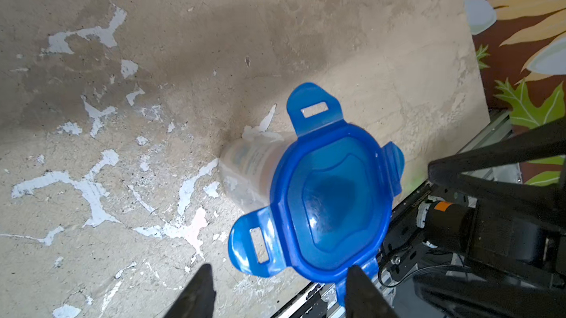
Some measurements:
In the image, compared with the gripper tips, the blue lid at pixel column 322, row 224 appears higher.
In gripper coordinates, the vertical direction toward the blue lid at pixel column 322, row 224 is down.
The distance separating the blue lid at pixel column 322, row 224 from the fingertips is 5.7cm.
